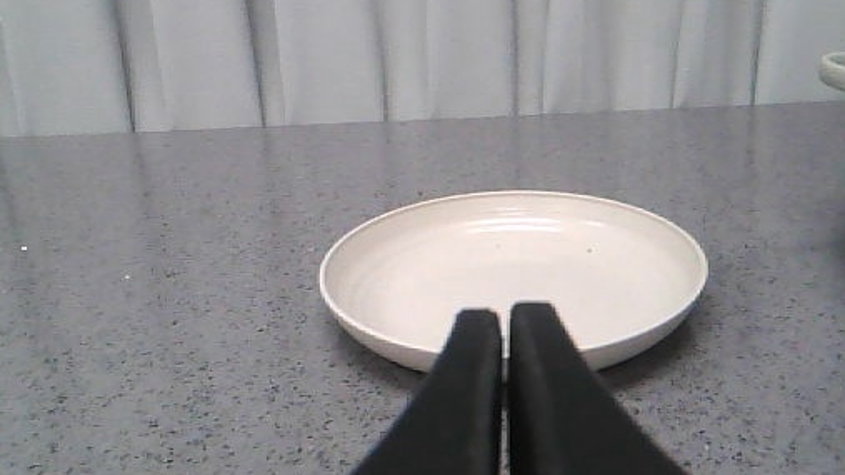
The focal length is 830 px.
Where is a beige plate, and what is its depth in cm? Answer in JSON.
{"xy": [622, 275], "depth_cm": 45.3}
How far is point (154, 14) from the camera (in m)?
0.77
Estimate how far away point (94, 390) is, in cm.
37.7
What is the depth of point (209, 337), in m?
0.42
